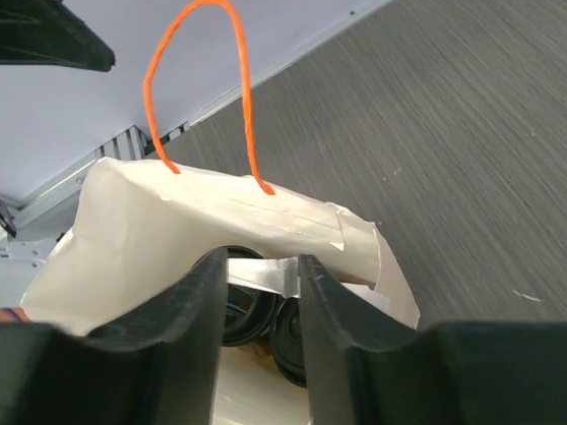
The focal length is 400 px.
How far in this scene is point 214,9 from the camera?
567 mm

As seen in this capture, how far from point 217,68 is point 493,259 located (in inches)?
19.25

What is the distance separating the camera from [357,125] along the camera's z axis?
521 millimetres

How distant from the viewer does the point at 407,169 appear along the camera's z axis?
47.4 centimetres

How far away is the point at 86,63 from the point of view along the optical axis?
204 mm

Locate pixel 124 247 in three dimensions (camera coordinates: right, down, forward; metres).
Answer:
(-0.123, 0.027, 0.303)

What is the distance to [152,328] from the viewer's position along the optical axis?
0.076 m

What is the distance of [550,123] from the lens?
432 millimetres

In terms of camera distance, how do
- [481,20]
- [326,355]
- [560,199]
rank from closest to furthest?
[326,355] < [560,199] < [481,20]

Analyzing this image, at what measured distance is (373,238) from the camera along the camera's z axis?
0.194 m

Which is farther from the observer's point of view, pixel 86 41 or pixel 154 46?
pixel 154 46

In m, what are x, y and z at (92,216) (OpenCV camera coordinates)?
(-0.137, 0.003, 0.280)

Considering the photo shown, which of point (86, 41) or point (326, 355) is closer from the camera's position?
point (326, 355)

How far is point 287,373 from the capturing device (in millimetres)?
302

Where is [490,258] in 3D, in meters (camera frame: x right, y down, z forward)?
(0.209, 0.047, 0.407)

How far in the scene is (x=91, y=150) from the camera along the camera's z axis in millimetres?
699

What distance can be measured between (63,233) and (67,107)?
211 millimetres

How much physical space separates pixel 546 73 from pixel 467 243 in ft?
0.707

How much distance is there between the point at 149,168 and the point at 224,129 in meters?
0.350

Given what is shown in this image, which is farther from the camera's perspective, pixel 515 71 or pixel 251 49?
pixel 251 49

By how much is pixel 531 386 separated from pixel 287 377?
29.7cm

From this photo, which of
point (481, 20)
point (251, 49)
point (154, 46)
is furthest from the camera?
point (251, 49)

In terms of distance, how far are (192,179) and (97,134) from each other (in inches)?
20.07
